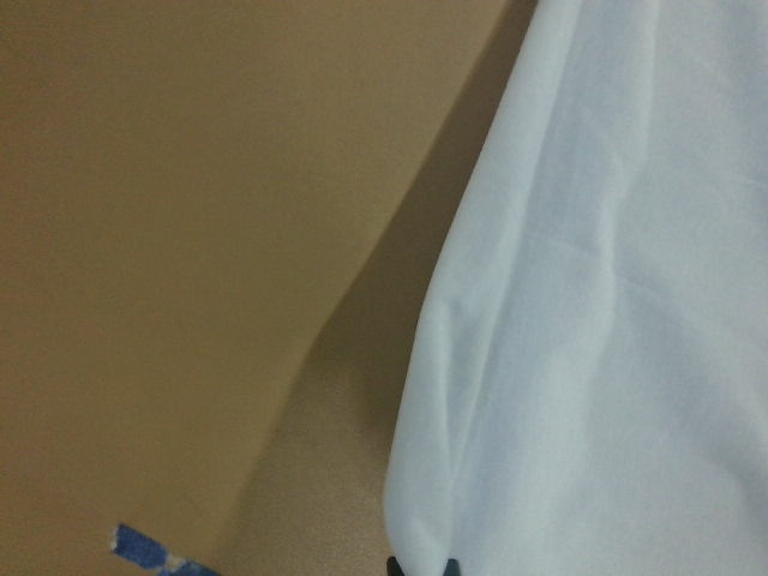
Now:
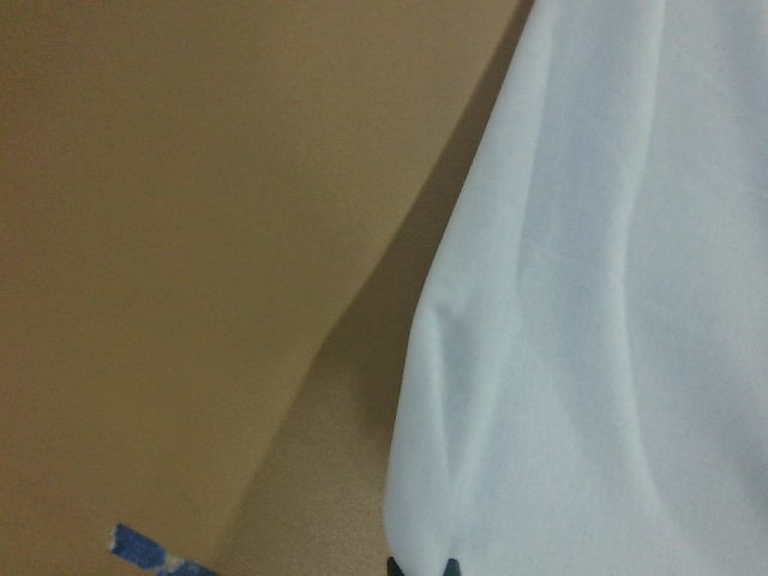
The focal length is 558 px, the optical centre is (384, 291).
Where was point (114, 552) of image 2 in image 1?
[116, 552]
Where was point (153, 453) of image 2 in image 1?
[152, 453]
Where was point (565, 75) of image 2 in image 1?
[560, 67]
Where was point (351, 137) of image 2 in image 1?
[345, 134]
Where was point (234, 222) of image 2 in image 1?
[230, 221]
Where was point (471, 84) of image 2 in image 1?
[464, 79]
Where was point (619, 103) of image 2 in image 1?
[615, 95]
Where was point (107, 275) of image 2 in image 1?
[104, 276]
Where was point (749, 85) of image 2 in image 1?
[747, 75]
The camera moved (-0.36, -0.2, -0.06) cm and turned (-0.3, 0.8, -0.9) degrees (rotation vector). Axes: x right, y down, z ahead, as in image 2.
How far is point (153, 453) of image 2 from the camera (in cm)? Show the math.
Match in image 1: (152, 453)
Lens distortion: small
Corrected for the turn = (152, 453) rotated by (0.3, -0.8, 0.9) degrees = (141, 447)
Shift in x = 141 - 153 = -12 px
Pixels from centre = 141 - 384 = -243 px
Depth = (focal length * move right - pixels from centre * move ahead) / shift = (558 * (-0.36) - (-243) * (-0.06)) / (-12) = (-200.88 - 14.58) / (-12) = -215.46 / (-12) = 18.0 cm
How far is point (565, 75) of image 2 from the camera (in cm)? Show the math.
Match in image 1: (560, 67)
Lens distortion: small
Corrected for the turn = (560, 67) rotated by (0.3, -0.8, 0.9) degrees = (555, 67)
Shift in x = 555 - 565 = -10 px
Pixels from centre = 555 - 384 = 171 px
Depth = (focal length * move right - pixels from centre * move ahead) / shift = (558 * (-0.36) - 171 * (-0.06)) / (-10) = (-200.88 - (-10.26)) / (-10) = -190.62 / (-10) = 19.1 cm
